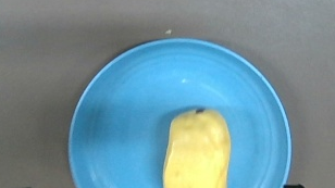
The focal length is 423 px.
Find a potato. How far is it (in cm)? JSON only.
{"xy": [197, 162], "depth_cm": 33.9}
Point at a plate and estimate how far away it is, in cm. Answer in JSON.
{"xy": [119, 127], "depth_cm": 39.2}
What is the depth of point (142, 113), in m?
0.39
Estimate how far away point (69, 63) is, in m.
0.40
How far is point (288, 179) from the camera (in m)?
0.39
